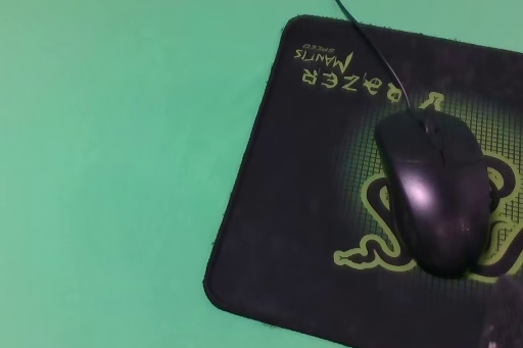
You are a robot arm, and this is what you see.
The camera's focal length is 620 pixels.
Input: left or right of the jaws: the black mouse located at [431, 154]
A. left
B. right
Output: B.
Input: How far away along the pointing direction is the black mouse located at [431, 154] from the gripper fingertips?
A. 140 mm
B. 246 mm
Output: B.
